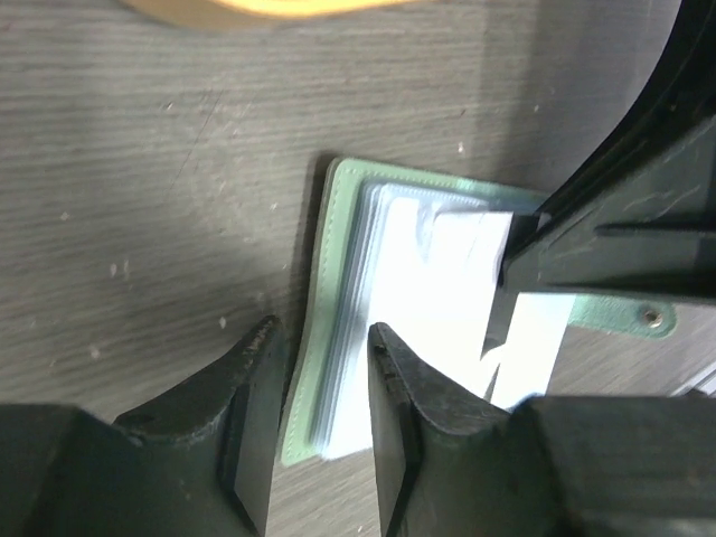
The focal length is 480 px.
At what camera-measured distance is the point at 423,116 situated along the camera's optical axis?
0.534 ft

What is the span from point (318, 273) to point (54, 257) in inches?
2.80

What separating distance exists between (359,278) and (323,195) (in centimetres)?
2.7

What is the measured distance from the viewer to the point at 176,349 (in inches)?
5.21

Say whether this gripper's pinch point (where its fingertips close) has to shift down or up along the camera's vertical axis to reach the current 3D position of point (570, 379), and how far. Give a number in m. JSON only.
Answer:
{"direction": "down", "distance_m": 0.046}

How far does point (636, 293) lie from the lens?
173 mm

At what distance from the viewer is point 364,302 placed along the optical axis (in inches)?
5.99

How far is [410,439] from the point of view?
0.233ft

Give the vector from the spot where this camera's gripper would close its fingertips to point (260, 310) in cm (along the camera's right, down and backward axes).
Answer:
(-1.9, -0.6, 0.4)

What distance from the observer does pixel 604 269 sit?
0.18 meters

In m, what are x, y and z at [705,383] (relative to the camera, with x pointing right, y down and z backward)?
(0.319, 0.105, -0.458)

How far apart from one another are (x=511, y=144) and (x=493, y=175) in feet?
0.05

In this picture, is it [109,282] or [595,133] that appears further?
[595,133]

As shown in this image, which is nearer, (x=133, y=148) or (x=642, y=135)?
(x=133, y=148)

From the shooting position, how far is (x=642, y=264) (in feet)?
0.57

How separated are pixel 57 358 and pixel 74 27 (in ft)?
0.25

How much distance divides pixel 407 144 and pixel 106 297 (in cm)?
10.3

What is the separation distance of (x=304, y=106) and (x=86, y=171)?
0.06 m

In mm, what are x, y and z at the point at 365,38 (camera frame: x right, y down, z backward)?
(2, -67, -141)

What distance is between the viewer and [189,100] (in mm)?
116

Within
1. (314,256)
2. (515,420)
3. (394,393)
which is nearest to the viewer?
(515,420)

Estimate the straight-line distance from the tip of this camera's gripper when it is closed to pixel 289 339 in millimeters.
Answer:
13

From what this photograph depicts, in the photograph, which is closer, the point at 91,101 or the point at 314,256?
the point at 91,101

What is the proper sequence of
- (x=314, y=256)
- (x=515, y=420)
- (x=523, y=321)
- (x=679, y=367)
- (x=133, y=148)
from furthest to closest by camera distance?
(x=679, y=367) > (x=523, y=321) > (x=314, y=256) > (x=133, y=148) > (x=515, y=420)

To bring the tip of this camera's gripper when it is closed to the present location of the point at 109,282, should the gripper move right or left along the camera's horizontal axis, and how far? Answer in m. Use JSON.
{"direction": "left", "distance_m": 0.051}

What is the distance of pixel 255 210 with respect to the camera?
0.444 ft

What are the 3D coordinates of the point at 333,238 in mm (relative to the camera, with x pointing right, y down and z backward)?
(-8, -9, -148)
